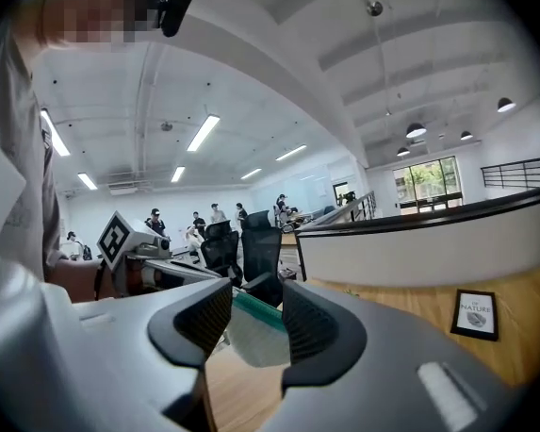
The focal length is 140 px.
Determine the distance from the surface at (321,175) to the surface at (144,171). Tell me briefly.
That's roughly 6.40m.
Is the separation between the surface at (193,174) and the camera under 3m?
Nope.
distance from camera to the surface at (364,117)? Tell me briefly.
Roughly 3.81m.
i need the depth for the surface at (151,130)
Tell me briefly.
It's roughly 2.44m from the lens.
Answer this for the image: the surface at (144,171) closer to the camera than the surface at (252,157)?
Yep.
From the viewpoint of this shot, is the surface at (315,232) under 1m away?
Yep.
